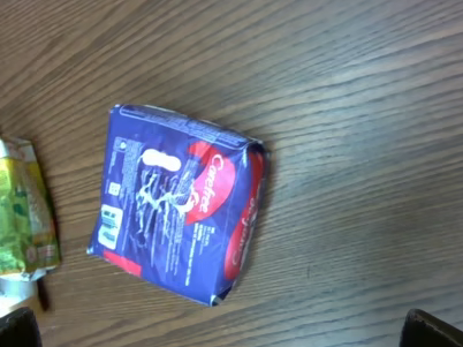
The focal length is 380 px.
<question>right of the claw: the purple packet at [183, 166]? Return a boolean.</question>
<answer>false</answer>
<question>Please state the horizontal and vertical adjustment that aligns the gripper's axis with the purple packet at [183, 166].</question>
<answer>Move 2.5 centimeters to the left and 2.2 centimeters down.</answer>
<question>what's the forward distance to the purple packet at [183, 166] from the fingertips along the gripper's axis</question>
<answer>17.4 centimeters more.</answer>
